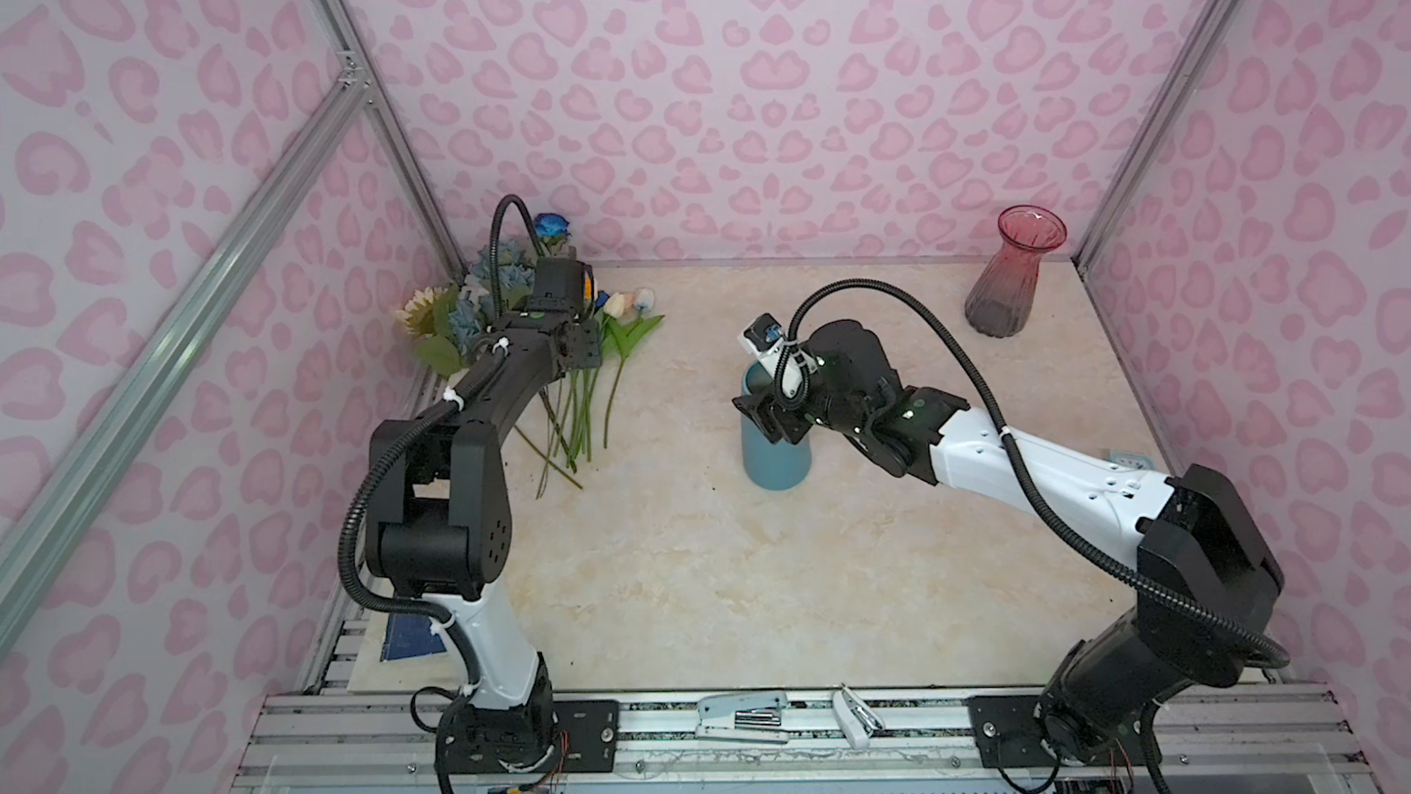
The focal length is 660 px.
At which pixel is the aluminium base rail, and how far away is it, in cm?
(871, 752), 73.8 cm
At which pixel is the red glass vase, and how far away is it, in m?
(999, 300), 1.062 m
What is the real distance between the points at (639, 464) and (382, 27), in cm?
71.2
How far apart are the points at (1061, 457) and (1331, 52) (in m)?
0.653
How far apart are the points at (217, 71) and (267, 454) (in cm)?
43.7
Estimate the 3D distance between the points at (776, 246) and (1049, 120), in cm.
49.8
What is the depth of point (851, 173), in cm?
112.1
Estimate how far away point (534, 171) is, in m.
1.102
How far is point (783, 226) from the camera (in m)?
1.203
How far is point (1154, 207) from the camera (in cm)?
108.0
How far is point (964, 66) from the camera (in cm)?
98.0
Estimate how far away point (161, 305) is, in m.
0.645
